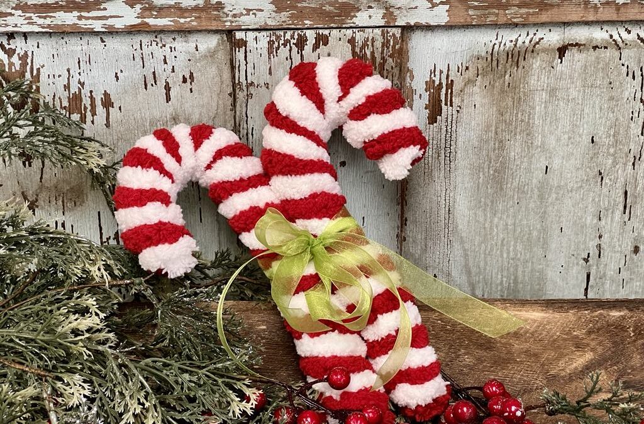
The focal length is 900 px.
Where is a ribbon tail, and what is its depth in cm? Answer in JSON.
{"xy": [454, 301], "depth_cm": 91.4}
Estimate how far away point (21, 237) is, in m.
0.850
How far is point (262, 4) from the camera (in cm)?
90.2
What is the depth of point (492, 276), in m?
0.989
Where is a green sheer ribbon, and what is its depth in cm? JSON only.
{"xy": [353, 285], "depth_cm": 87.9}
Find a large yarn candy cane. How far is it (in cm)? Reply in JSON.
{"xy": [163, 187], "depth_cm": 87.5}
